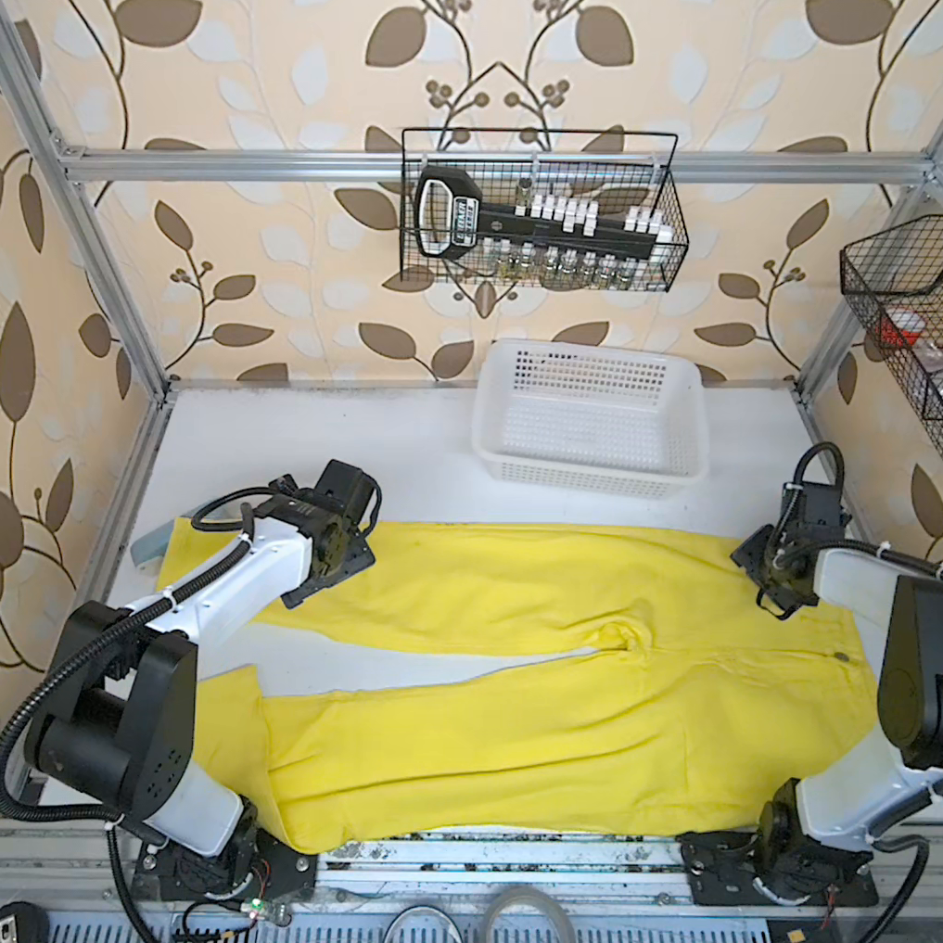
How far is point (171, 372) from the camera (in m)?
1.258
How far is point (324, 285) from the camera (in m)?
1.105
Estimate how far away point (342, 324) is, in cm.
117.2
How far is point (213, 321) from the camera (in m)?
1.165
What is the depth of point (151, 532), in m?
0.975
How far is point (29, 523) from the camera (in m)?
0.907
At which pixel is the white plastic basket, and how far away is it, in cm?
(570, 416), 118.2 cm
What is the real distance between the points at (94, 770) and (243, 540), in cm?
19.4
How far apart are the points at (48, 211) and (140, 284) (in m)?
0.176
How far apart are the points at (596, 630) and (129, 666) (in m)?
0.616
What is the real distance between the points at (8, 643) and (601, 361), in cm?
95.0
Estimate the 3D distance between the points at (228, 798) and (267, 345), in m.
0.766
